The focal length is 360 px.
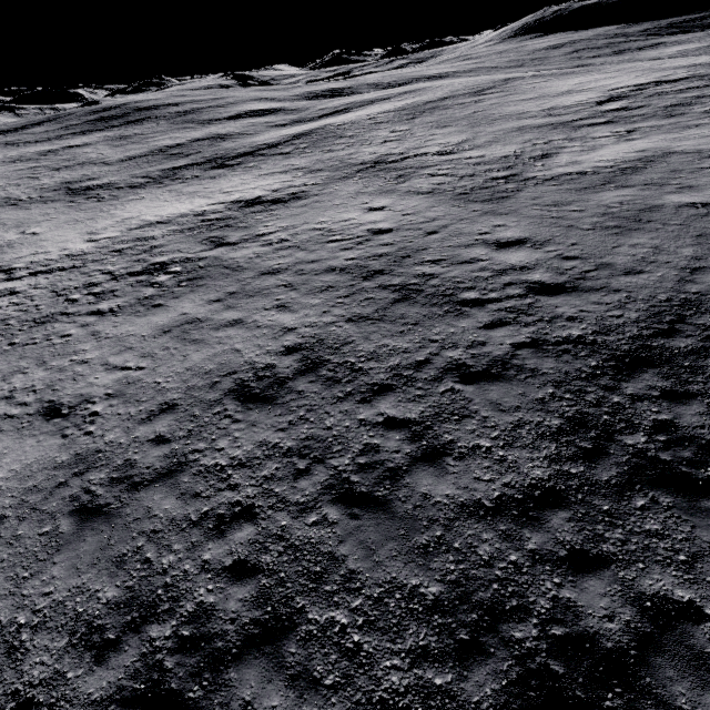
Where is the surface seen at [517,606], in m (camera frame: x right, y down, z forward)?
(2.51, 3.87, 5.47)

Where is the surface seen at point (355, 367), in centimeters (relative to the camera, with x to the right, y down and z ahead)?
(2, 35, 963)

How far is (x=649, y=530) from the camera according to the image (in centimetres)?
584

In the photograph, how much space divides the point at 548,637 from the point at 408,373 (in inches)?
220

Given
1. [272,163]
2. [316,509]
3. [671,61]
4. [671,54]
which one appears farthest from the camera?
[671,54]

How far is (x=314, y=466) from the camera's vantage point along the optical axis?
7715 mm

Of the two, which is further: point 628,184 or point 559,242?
point 628,184

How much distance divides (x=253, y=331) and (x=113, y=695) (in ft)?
28.7

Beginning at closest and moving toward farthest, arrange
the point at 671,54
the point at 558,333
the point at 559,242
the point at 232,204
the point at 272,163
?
the point at 558,333 < the point at 559,242 < the point at 232,204 < the point at 272,163 < the point at 671,54

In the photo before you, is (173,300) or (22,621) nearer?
(22,621)

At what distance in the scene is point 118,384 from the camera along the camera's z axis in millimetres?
10805

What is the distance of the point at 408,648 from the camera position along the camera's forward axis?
5.35 metres

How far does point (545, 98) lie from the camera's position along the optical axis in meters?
30.6

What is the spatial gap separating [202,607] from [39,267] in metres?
23.1

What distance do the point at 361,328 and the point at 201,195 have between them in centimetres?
2472

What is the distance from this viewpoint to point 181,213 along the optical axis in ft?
82.5

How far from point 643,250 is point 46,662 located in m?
17.0

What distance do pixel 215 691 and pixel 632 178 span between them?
20350 mm

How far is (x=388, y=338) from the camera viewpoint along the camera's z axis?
33.9 feet

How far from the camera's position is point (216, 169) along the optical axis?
35.0 m

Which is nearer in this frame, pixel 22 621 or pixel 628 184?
pixel 22 621

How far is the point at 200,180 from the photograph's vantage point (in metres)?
32.7

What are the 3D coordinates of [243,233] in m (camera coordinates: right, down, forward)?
(-6.15, -6.70, 19.59)
